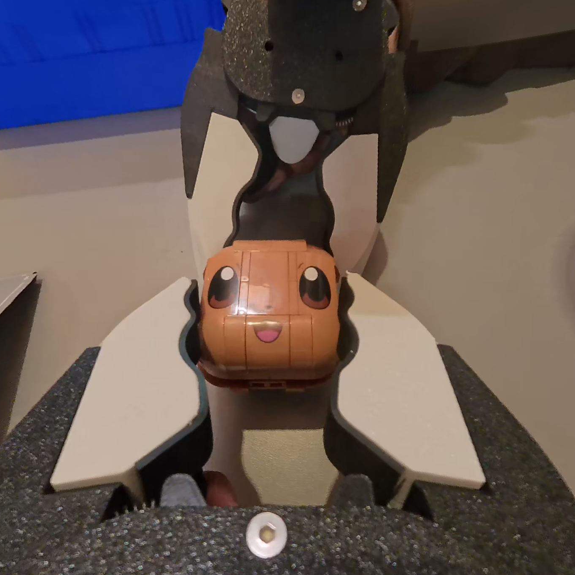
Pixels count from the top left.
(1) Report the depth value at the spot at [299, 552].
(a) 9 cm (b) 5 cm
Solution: (b)
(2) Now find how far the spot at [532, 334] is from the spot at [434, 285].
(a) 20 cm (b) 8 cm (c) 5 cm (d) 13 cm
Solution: (c)
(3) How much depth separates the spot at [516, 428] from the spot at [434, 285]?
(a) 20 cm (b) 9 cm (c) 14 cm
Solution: (c)
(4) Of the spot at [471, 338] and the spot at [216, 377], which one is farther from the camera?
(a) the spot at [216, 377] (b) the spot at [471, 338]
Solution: (b)
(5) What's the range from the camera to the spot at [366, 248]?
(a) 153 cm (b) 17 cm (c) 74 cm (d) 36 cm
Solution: (b)
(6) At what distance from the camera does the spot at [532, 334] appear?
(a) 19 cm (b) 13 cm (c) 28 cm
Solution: (a)
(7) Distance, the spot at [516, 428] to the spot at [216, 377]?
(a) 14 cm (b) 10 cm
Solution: (b)
